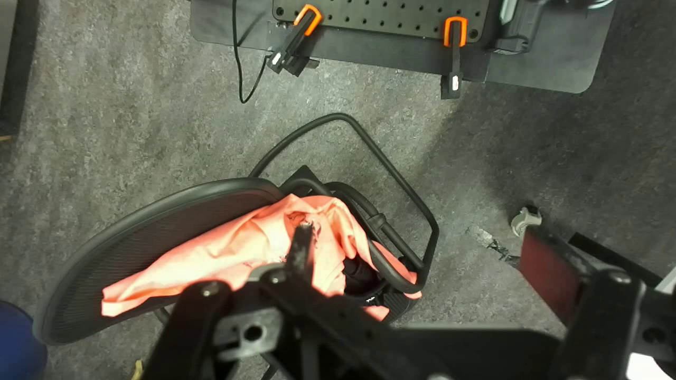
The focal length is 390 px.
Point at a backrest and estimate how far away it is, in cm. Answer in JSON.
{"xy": [175, 219], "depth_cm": 59.4}
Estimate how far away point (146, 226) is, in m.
0.578
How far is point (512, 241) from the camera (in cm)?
142.5
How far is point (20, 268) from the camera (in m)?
2.064
